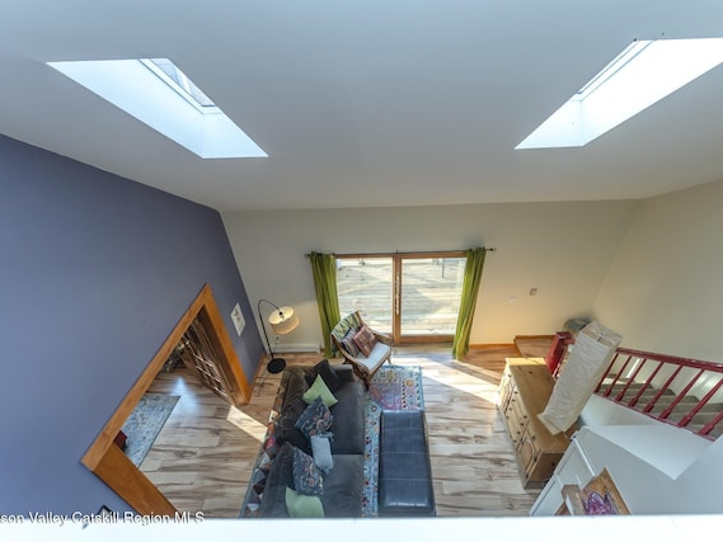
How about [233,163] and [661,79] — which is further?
[233,163]

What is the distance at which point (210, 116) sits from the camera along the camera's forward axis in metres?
1.63

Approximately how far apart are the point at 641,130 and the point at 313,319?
398 centimetres

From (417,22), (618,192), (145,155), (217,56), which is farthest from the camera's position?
(618,192)

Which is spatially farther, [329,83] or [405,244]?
[405,244]

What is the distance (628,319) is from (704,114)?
3162 millimetres

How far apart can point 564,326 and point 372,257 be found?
301 centimetres

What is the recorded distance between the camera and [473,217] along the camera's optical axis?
3.53 m

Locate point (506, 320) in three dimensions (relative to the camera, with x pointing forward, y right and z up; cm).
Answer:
(433, 214, -73)

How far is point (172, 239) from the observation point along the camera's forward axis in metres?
2.68

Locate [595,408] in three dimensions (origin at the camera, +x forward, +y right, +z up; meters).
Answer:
(2.56, 2.07, -1.21)

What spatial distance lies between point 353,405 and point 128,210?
2.68 metres

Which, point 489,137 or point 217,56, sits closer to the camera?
point 217,56

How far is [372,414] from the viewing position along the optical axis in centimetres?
368

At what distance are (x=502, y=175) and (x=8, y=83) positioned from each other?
2.31m

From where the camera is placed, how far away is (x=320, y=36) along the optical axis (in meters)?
0.73

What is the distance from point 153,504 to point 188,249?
2.08m

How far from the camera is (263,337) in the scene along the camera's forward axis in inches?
185

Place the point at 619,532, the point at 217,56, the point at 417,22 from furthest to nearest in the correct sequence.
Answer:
the point at 217,56
the point at 417,22
the point at 619,532

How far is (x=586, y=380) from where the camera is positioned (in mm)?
2342

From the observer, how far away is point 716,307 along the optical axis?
92.7 inches

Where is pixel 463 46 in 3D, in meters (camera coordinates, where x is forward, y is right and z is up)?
(0.76, 0.26, 0.57)

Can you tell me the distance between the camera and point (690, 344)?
258cm
